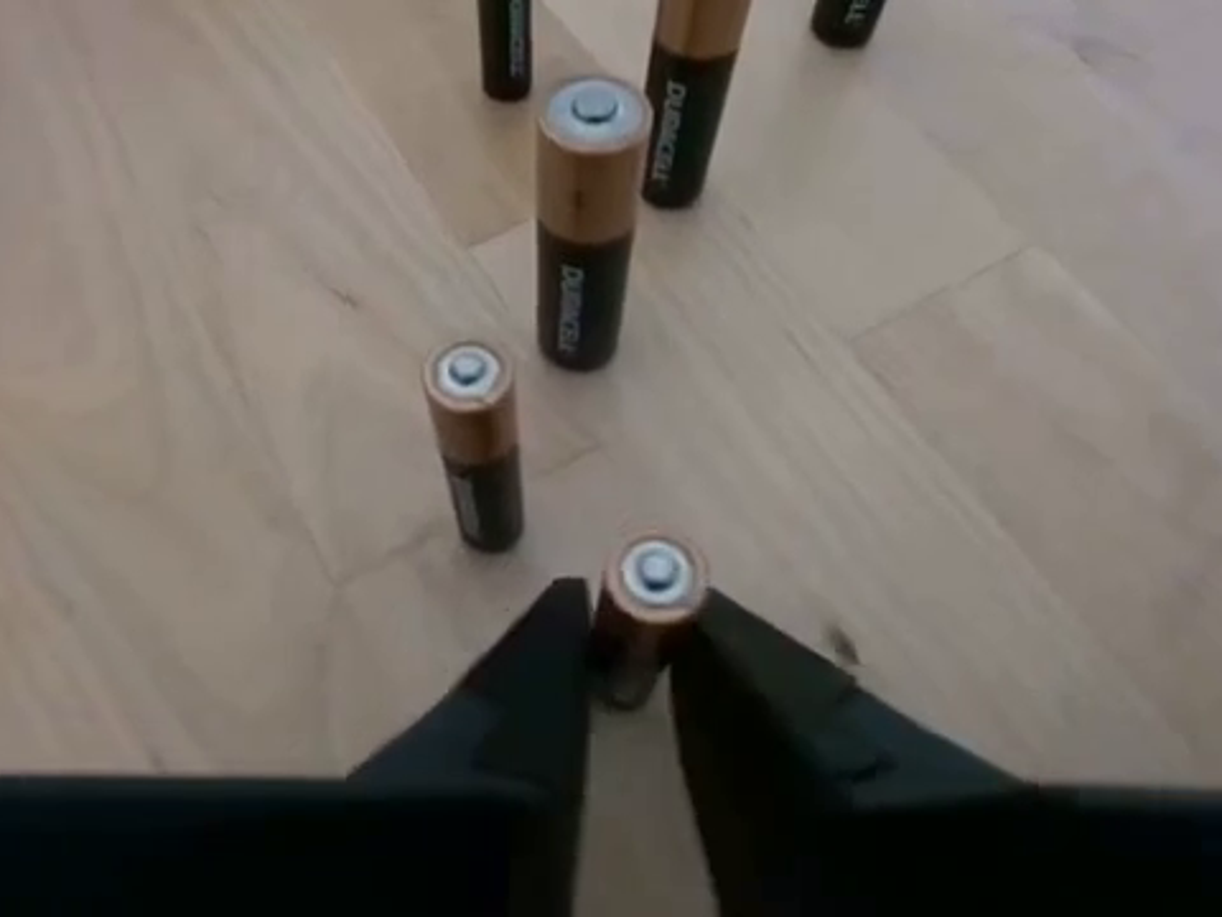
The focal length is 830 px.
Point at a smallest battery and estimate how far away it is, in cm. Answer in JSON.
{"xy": [655, 576], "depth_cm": 8.3}
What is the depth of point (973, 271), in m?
0.147
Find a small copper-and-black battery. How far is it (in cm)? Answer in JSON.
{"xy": [596, 113], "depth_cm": 9.5}
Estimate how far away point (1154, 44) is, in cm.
17.7
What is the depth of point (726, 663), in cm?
8.0
